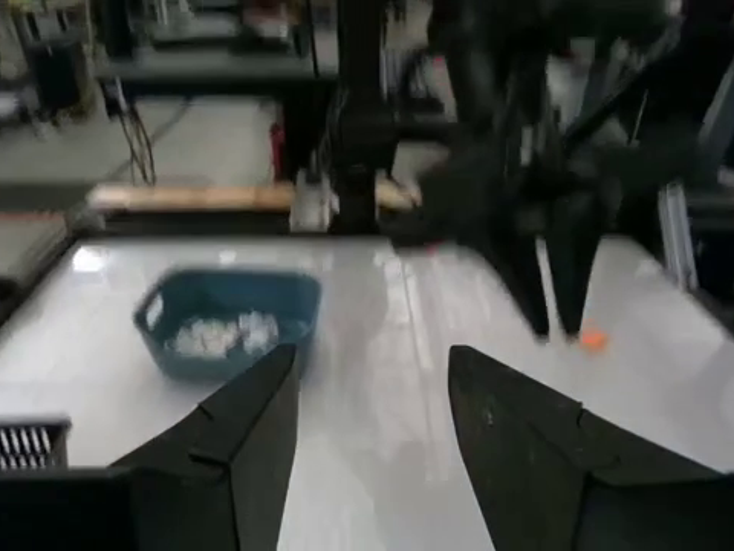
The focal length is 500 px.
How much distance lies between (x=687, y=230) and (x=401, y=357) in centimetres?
37.3

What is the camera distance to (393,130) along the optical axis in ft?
1.854

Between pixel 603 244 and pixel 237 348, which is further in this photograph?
pixel 603 244

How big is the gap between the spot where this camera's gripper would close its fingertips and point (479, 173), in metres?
0.185

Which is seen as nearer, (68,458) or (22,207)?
(68,458)

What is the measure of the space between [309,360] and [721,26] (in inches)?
20.47

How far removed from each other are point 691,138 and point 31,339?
1.743ft

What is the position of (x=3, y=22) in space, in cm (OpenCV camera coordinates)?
(-294.0, -205.1, 377.4)

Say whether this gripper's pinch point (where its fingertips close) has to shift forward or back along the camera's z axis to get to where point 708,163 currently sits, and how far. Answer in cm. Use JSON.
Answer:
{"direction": "forward", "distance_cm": 13.7}

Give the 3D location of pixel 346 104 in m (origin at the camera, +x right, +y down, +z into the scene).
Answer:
(-0.024, -0.190, 0.554)

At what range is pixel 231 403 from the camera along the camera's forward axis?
0.074 m

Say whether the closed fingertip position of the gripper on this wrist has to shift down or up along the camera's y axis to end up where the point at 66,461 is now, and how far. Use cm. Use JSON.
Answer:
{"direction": "down", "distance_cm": 10.4}

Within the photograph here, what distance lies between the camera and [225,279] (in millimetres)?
464

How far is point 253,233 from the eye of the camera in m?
0.619

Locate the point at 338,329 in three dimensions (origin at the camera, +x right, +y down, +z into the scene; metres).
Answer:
(-0.029, 0.053, 0.481)

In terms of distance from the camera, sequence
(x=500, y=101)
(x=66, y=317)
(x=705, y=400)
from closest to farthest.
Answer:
(x=500, y=101)
(x=705, y=400)
(x=66, y=317)

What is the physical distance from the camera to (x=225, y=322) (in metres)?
0.467

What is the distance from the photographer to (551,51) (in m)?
0.280

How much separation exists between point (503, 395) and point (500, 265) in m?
0.234

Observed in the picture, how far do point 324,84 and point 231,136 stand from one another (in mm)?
2805

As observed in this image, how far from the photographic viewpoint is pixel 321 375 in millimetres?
427

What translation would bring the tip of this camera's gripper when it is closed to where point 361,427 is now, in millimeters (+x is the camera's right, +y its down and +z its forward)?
(-7, 97, 271)

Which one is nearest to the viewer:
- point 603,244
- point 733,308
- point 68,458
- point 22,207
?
point 68,458

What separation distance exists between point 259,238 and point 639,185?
460 millimetres

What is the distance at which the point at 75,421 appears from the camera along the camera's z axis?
37.1cm

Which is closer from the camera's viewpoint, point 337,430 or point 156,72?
point 337,430

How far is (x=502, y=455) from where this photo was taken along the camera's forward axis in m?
0.081
